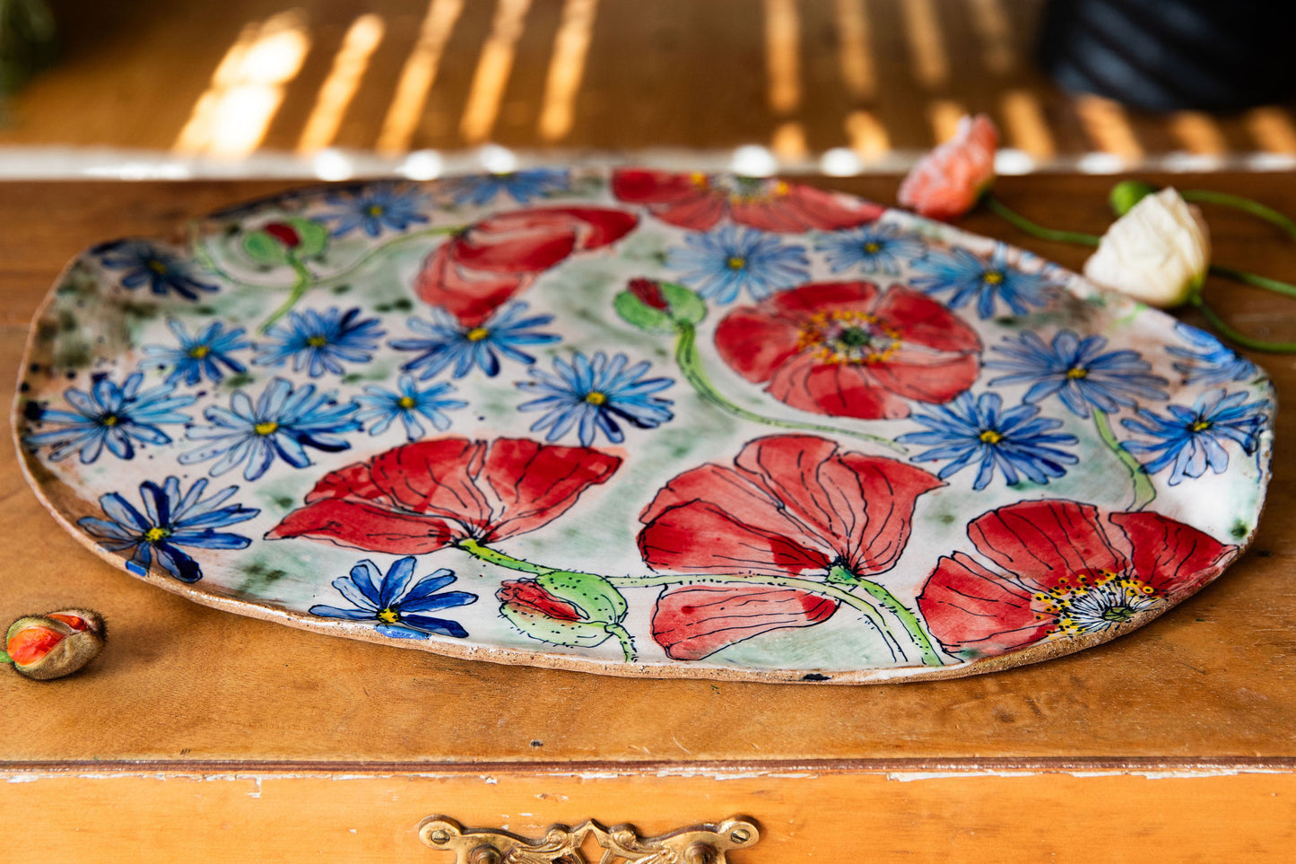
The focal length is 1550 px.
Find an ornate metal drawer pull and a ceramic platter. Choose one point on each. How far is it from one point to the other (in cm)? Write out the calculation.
Ornate metal drawer pull: pixel (574, 837), depth ≈ 41.0 cm
Ceramic platter: pixel (640, 432), depth ≈ 48.1 cm
Gap across the image ≈ 10.8 cm
Depth gap = 48.1 - 41.0 = 7.1 cm
Total distance = √(gap across the image² + depth gap²) = √(10.8² + 7.1²) = 12.9 cm
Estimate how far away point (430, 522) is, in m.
0.45
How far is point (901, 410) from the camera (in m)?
0.49
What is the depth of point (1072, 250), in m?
0.57
